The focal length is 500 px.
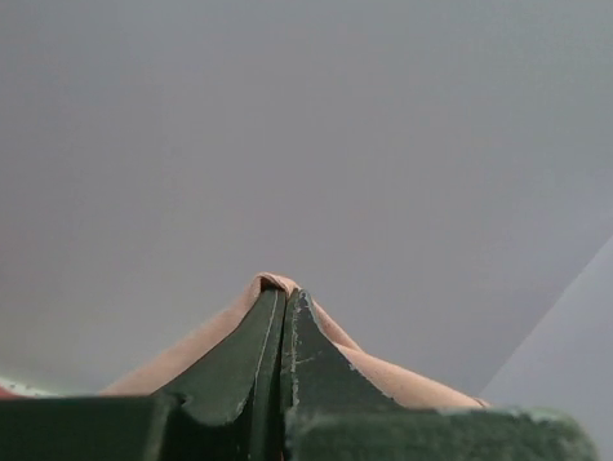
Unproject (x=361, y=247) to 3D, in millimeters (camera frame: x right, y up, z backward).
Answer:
(103, -31, -935)

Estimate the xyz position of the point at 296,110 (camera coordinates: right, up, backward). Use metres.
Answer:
(-0.017, 0.193, -0.804)

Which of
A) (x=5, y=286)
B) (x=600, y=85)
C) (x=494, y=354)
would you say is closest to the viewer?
(x=5, y=286)

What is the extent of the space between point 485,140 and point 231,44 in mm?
477

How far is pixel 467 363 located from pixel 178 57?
86.4cm

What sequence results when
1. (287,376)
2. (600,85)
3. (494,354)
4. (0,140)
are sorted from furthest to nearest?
(494,354) > (600,85) > (0,140) > (287,376)

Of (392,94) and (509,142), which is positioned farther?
(509,142)

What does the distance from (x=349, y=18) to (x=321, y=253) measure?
0.404 metres

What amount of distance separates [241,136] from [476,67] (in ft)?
1.356

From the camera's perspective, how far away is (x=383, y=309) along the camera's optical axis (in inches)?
39.52

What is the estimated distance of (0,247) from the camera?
0.802 m

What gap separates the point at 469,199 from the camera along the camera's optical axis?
0.941 m

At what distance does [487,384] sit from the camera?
1155 millimetres

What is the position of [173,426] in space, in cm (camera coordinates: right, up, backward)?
(-1.0, -1.5, -3.9)

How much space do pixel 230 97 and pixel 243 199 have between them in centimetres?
17.1

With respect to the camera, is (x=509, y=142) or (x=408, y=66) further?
(x=509, y=142)

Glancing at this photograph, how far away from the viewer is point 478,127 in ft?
2.899

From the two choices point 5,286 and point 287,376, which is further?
point 5,286

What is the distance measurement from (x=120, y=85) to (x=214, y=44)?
0.498 feet

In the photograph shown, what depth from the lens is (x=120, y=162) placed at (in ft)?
2.570

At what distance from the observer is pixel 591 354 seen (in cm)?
101.5

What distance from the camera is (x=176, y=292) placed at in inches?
35.24

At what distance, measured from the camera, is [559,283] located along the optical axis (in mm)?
1079
